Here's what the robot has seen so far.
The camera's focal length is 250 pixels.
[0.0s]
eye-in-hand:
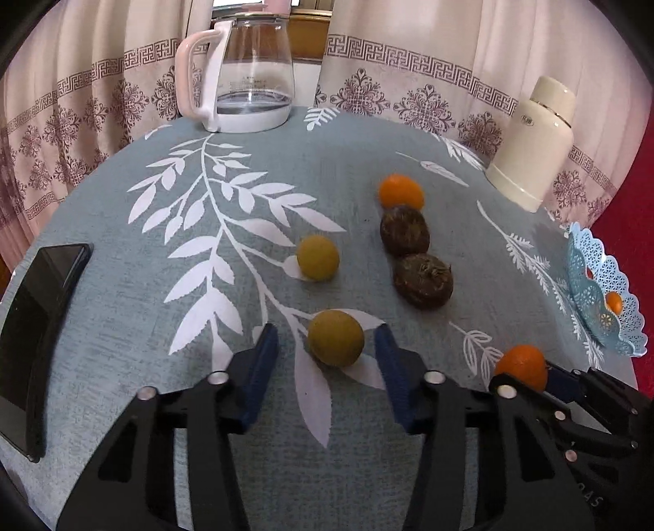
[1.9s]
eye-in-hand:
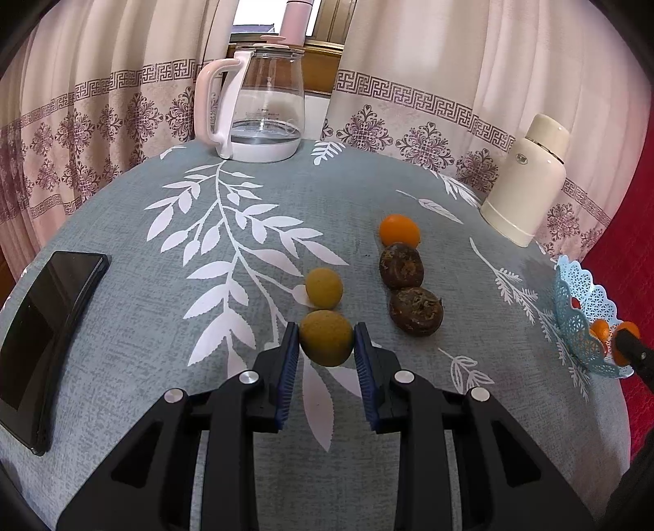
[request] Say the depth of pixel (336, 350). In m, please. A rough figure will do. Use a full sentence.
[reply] Looking through the camera, pixel (336, 350) is about 0.11 m away.
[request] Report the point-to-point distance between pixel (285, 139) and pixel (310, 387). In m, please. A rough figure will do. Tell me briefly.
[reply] Straight-line distance, pixel (285, 139) to pixel (310, 387): 0.35 m.
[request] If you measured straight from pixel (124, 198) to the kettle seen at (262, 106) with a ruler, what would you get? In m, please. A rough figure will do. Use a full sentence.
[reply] Measured in 3D, the distance from pixel (124, 198) to the kettle seen at (262, 106) is 0.24 m.
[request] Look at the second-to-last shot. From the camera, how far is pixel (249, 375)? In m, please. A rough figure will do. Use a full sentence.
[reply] Measured from the camera, pixel (249, 375) is 0.08 m away.
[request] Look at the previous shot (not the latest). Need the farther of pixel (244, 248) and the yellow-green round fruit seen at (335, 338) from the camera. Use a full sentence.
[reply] Depth comparison of pixel (244, 248) and the yellow-green round fruit seen at (335, 338): the farther is pixel (244, 248).
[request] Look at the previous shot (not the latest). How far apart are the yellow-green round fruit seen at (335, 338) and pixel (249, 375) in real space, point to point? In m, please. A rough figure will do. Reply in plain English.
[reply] Straight-line distance, the yellow-green round fruit seen at (335, 338) to pixel (249, 375): 0.04 m.
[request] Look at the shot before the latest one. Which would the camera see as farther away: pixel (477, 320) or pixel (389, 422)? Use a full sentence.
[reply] Between pixel (477, 320) and pixel (389, 422), the more distant from the lens is pixel (477, 320).
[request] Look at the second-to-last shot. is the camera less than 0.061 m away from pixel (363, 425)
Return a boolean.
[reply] false
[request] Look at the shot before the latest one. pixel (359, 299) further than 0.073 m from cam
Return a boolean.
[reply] true
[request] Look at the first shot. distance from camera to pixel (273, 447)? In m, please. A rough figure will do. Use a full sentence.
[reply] The range from the camera to pixel (273, 447) is 0.09 m.
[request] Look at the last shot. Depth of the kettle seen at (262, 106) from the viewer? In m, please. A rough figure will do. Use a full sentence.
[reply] The picture puts the kettle seen at (262, 106) at a depth of 0.32 m.
